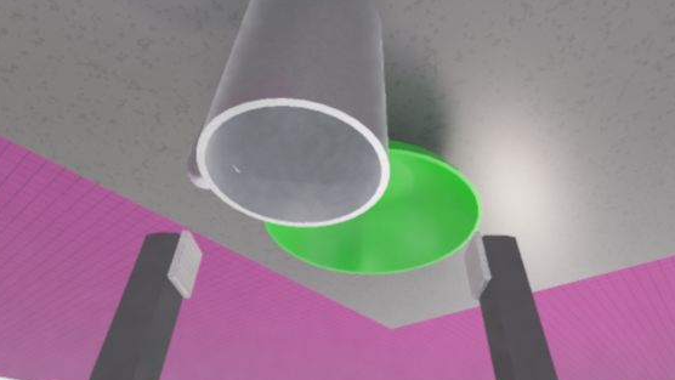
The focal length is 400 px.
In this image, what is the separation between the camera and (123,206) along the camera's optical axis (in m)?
1.475

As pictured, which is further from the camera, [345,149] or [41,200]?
[41,200]

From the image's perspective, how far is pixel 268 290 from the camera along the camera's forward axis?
1.993 m

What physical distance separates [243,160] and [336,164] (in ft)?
0.157

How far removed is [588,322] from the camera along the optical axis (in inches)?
86.21

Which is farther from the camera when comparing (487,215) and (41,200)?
(41,200)

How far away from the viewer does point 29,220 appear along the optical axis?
1.567 metres

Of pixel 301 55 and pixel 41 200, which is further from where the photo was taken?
pixel 41 200

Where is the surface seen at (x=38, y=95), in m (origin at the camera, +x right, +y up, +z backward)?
(-0.201, 0.064, -0.278)

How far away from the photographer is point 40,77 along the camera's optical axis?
0.874 feet

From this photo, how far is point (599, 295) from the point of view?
191.8 cm

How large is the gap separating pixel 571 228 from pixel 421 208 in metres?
0.158

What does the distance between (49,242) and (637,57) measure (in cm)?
201.7

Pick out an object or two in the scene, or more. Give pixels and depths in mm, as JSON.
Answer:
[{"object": "mug", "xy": [311, 66], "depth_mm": 147}, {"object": "bowl", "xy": [398, 221], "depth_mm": 361}]

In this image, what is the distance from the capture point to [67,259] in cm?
180.3

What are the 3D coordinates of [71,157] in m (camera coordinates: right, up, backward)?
(-0.211, 0.026, -0.326)

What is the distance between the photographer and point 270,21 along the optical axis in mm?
170

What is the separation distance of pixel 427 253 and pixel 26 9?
0.322 m
